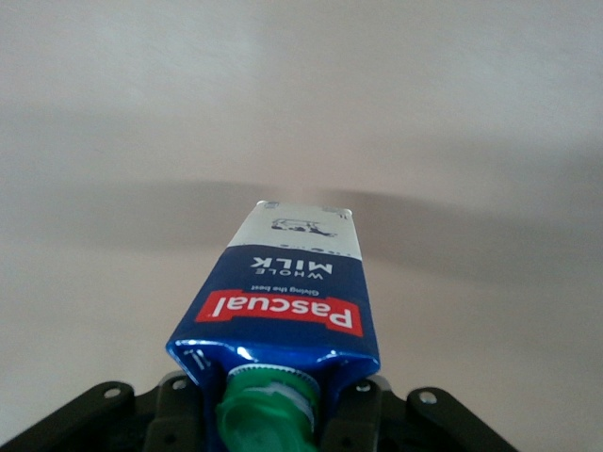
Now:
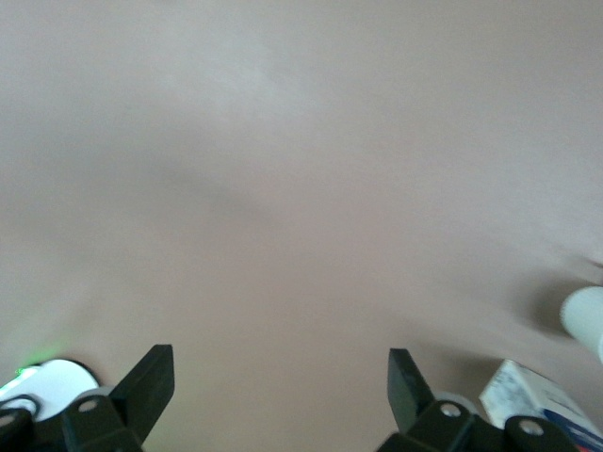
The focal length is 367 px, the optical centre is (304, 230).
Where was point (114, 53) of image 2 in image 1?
[52, 88]
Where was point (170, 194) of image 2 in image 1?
[199, 230]
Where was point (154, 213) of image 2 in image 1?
[190, 258]
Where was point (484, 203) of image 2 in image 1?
[584, 95]
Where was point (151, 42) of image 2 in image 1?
[93, 56]
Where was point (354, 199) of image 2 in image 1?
[423, 151]
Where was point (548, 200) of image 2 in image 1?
out of view
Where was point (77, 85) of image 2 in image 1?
[26, 147]
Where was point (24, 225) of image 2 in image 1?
[47, 327]
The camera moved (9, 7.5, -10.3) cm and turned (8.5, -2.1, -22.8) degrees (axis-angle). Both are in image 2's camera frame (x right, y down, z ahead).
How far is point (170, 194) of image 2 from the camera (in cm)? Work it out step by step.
Same point in image 1: (199, 230)
Lens distortion: small
With the camera's turn undone = (199, 230) rotated by (-8.5, 2.1, 22.8) degrees = (210, 245)
Disparity in y = 245 − 194 = 51 px
Pixels from centre = 245 − 230 = 15 px
Depth = (focal length × move down − pixels from centre × move ahead) / disparity = (367 × 7.5 − 15 × (-10.3)) / 51 = (2752.5 − (-154.5)) / 51 = 2907 / 51 = 57.0 cm
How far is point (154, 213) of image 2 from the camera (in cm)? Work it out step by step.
Same point in image 1: (190, 258)
Lens distortion: small
With the camera's turn undone = (190, 258) rotated by (-8.5, 2.1, 22.8) degrees = (190, 267)
Disparity in y = 267 − 213 = 54 px
Pixels from centre = 267 − 230 = 37 px
Depth = (focal length × move down − pixels from centre × move ahead) / disparity = (367 × 7.5 − 37 × (-10.3)) / 54 = (2752.5 − (-381.1)) / 54 = 3133.6 / 54 = 58.0 cm
